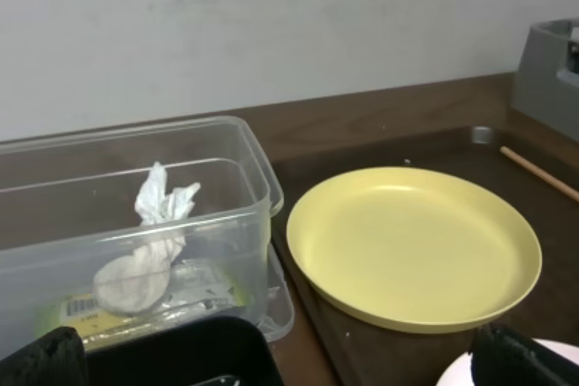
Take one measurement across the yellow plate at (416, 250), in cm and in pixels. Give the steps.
Actual span ~ 18.1 cm
Edge pixels: (287, 229), (540, 271)
Apparent span = sqrt((540 - 287)**2 + (271 - 229)**2) = 256 px
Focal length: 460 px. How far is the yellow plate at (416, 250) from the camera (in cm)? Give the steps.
Distance = focal length * actual span / apparent span = 460 * 18.1 / 256 = 32.5 cm
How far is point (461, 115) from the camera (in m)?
0.57
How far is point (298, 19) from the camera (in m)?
0.57
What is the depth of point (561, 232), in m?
0.37
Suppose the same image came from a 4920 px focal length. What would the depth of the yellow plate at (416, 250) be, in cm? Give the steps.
Distance = focal length * actual span / apparent span = 4920 * 18.1 / 256 = 347.9 cm
